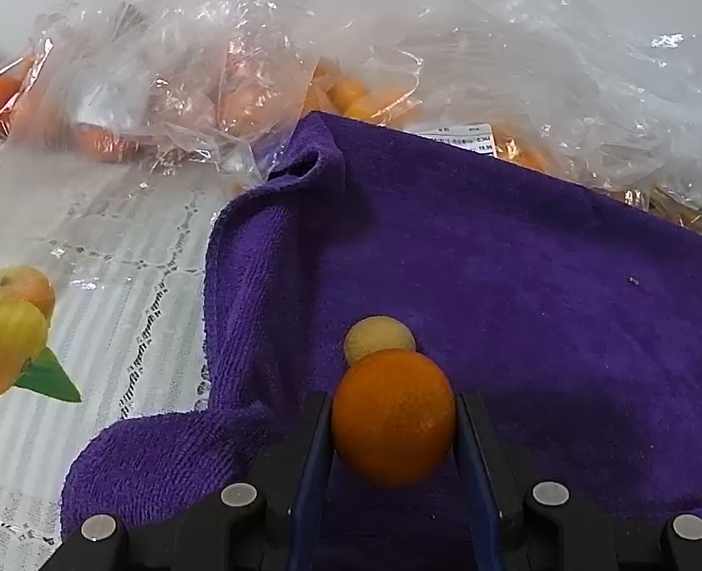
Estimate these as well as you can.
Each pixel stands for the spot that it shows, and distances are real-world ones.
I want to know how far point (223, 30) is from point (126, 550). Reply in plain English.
Roughly 244 mm.
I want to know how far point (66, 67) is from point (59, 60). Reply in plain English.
Roughly 7 mm.
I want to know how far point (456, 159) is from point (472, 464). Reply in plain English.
Roughly 199 mm.
